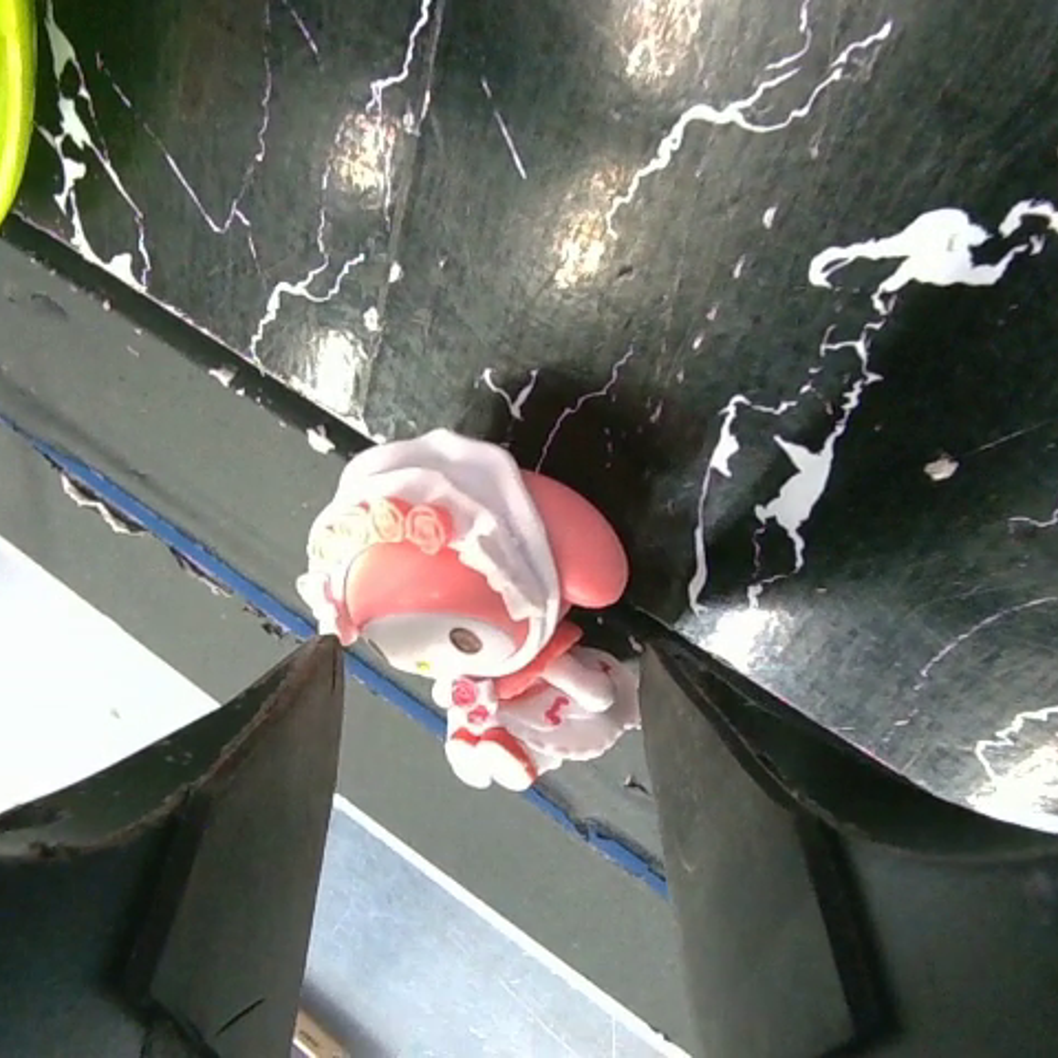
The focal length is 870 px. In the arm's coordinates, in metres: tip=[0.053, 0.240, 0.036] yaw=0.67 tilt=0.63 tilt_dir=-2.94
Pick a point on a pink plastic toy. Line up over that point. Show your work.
Pink plastic toy: at (455, 556)
Going straight down, the gripper lands at: (490, 650)
Gap right in the picture ≈ 0.001 m
Gap up in the picture ≈ 0.025 m
Picture right, in the arm's axes = (cos(yaw), sin(yaw)) = (cos(0.67), sin(0.67)) = (0.784, 0.621)
Picture up, in the arm's axes = (-sin(yaw), cos(yaw)) = (-0.621, 0.784)
Move = gap right * picture right + gap up * picture up = 0.001 * (0.784, 0.621) + 0.025 * (-0.621, 0.784) = (-0.015, 0.020) m
Goal = tip + move = (0.053, 0.240) + (-0.015, 0.020) = (0.038, 0.260) m
Length of the move = sqrt((-0.015)^2 + 0.020^2) = 0.025 m
Lined up before the move (within 0.02 m)? 0.025 >= 0.02, so no
